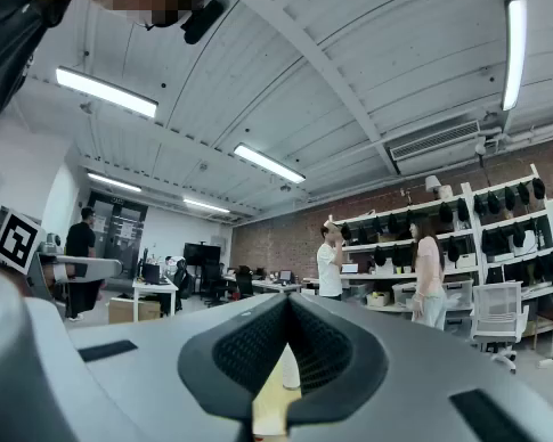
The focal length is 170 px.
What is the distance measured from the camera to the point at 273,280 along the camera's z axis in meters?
4.14

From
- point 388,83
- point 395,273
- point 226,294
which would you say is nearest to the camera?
point 388,83

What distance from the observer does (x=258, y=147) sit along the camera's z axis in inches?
99.21

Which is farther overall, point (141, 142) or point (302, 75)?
point (141, 142)

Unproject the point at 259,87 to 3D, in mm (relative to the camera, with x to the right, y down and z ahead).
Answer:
(-203, -1391, 1510)

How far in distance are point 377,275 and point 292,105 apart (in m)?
2.41

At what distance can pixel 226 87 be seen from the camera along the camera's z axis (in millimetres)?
1509

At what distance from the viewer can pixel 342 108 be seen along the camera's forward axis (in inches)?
66.48

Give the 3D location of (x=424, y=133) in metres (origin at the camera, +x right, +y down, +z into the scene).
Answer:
(2.007, -1.173, 1.694)

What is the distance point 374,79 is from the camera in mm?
1246

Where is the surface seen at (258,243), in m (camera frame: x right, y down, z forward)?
(-0.547, 0.666, 5.150)

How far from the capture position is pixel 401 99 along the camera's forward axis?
138.9 cm

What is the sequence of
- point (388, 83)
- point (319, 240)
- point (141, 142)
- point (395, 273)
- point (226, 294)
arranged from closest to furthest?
1. point (388, 83)
2. point (395, 273)
3. point (141, 142)
4. point (319, 240)
5. point (226, 294)

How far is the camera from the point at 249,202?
15.798 ft

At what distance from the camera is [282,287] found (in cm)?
333.7

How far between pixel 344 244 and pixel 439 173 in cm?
195.7

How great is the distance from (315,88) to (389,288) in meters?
2.87

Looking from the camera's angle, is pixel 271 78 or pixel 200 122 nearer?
pixel 271 78

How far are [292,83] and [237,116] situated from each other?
80.9 centimetres

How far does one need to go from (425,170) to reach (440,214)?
3.331ft

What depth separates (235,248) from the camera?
237.05 inches

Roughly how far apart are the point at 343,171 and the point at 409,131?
56.60 inches

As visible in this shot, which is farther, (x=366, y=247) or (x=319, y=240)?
(x=319, y=240)
